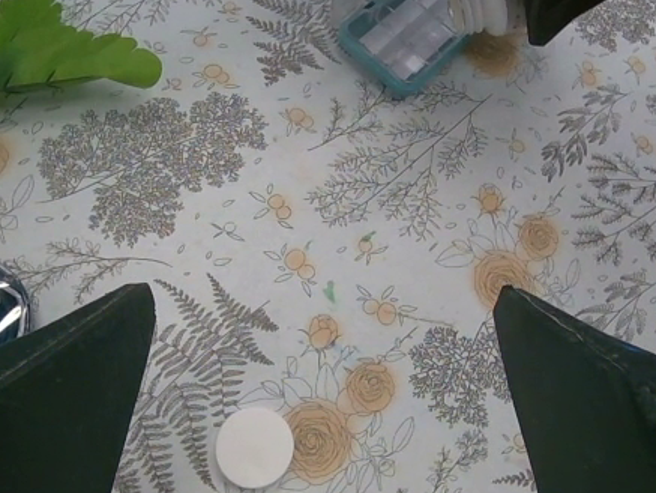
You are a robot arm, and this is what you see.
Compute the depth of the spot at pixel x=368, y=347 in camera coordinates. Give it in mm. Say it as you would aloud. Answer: three hundred thirty millimetres
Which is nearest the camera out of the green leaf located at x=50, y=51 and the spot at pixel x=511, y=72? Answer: the green leaf located at x=50, y=51
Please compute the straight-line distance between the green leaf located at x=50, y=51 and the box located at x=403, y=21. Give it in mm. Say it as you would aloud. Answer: two hundred twenty-seven millimetres
